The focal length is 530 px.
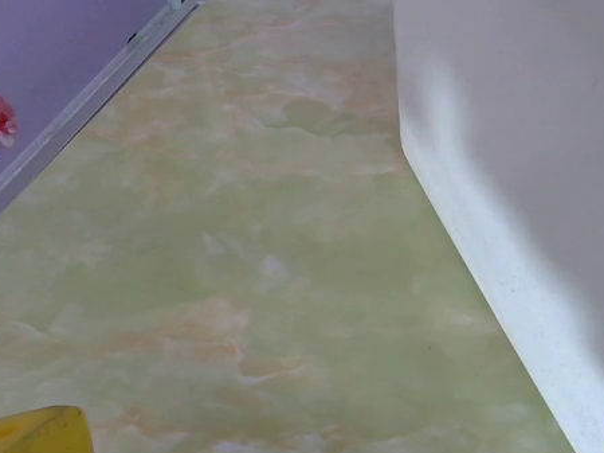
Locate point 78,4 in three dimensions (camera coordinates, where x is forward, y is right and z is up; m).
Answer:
(0.374, -0.152, 0.151)

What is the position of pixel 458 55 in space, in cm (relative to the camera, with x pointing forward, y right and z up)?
(14.6, 4.4, 4.8)

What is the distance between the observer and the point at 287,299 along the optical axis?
0.198 meters

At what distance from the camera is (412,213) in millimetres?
220

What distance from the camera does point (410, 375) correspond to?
0.559 ft

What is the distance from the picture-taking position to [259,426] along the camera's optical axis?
0.543ft

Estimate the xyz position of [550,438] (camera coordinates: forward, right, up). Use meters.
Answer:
(0.151, 0.075, -0.064)

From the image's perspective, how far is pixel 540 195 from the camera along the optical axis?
0.400 feet

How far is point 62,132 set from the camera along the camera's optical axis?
32.0 centimetres

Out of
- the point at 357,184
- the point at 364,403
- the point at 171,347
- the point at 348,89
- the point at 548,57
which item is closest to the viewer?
the point at 548,57

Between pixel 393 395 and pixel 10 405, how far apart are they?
127mm

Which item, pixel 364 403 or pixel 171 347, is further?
pixel 171 347

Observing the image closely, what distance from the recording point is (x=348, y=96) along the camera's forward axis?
28.3cm

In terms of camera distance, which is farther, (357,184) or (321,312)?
(357,184)

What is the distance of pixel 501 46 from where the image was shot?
12.1cm

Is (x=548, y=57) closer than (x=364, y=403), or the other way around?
(x=548, y=57)

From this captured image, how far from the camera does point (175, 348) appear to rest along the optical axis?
0.189 meters

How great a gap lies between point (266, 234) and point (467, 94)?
10.4cm

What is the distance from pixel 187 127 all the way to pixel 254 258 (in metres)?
0.100

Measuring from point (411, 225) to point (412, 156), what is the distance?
0.103ft

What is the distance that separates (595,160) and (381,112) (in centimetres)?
17.9

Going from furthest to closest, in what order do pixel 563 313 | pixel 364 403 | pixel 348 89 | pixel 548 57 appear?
pixel 348 89 → pixel 364 403 → pixel 563 313 → pixel 548 57

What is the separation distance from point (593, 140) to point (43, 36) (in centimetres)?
35.3
